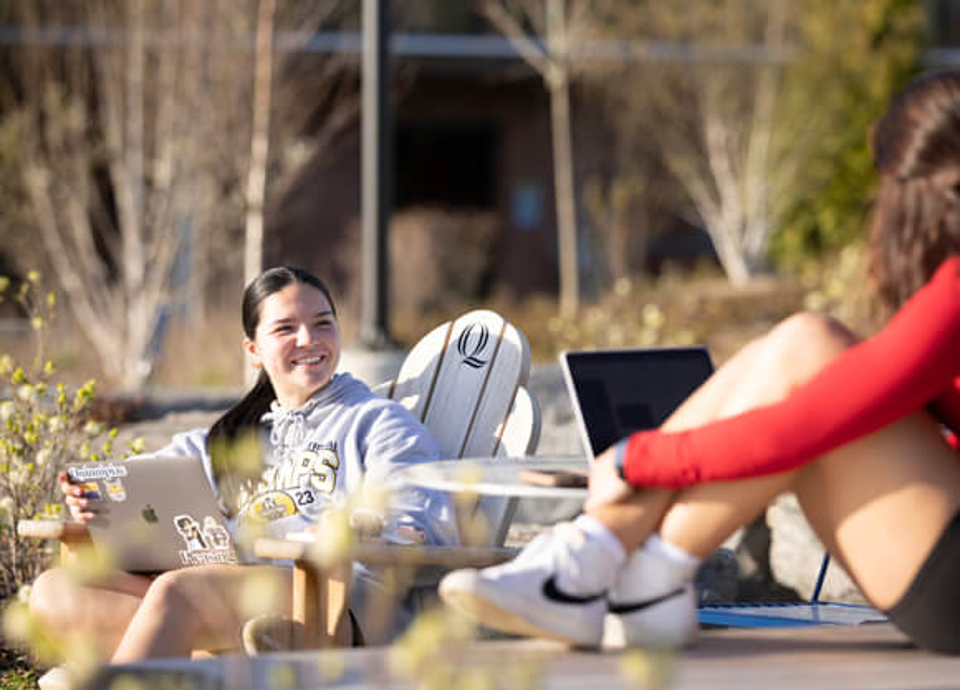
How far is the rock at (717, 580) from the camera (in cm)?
889.9
